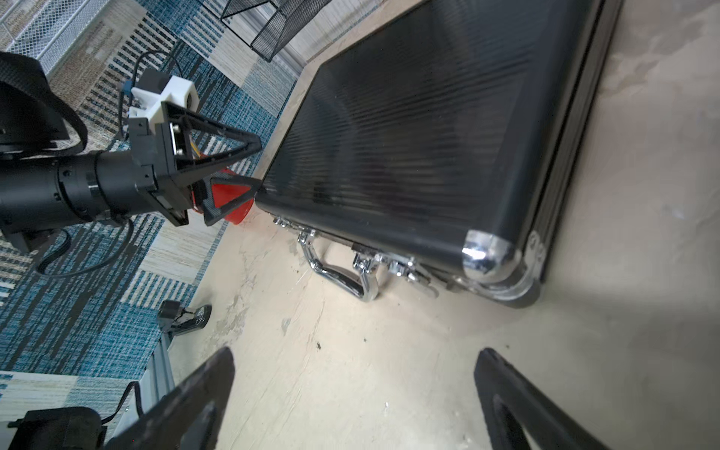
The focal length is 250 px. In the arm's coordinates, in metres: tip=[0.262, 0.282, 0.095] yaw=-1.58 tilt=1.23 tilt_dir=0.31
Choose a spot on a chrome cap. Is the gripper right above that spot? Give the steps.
Chrome cap: pixel (486, 253)
Where the gripper would land: (455, 389)
Offset right in the picture: about 0.053 m
Offset up in the picture: about 0.032 m
Picture right, in the arm's axes = (cos(yaw), sin(yaw)) = (cos(-1.58), sin(-1.58)) = (-0.009, -1.000)
Picture up, in the arm's axes = (-sin(yaw), cos(yaw)) = (1.000, -0.009)
Move = offset right * picture right + offset up * picture up = 0.053 * (-0.009, -1.000) + 0.032 * (1.000, -0.009) = (0.032, -0.053) m
New position = tip + move = (0.262, 0.282) + (0.032, -0.053) = (0.294, 0.229) m
Length of the move = sqrt(0.032^2 + (-0.053)^2) = 0.062 m
Lined up (within 0.02 m)? 0.062 >= 0.02, so no
